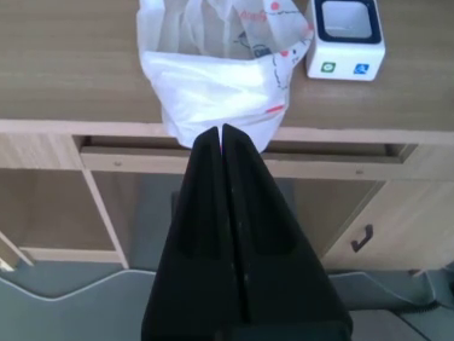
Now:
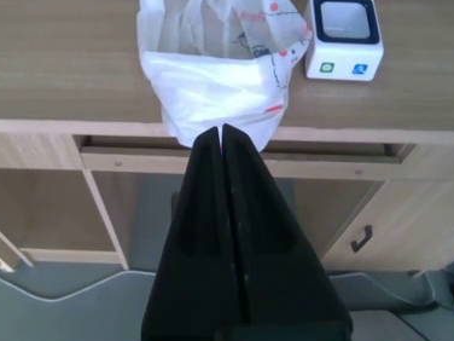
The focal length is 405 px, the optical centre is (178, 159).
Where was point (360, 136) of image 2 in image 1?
[361, 136]
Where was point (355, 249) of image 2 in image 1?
[356, 249]
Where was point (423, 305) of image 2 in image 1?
[423, 304]
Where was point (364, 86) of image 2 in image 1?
[365, 86]
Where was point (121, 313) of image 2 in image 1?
[121, 313]
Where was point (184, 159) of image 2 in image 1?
[184, 159]
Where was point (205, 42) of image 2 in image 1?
[206, 42]
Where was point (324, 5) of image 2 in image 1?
[325, 4]
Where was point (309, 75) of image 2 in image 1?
[310, 75]
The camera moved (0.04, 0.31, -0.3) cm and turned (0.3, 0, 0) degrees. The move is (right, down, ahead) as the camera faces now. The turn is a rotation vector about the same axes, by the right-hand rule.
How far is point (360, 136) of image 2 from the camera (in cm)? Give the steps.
Match in image 1: (361, 136)
Lens distortion: small
Without the rotation = (361, 136) rotated by (-0.3, 0, 0) degrees = (361, 138)
Parallax in y = 138 - 136 = 2 px, too small to triangulate
Depth by eye ~ 51.4 cm
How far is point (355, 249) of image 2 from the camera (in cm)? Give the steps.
Match in image 1: (356, 249)
Lens distortion: small
Without the rotation = (356, 249) rotated by (-0.3, 0, 0) degrees = (356, 251)
Parallax in y = 251 - 249 = 2 px, too small to triangulate
Depth by eye ~ 83.6 cm
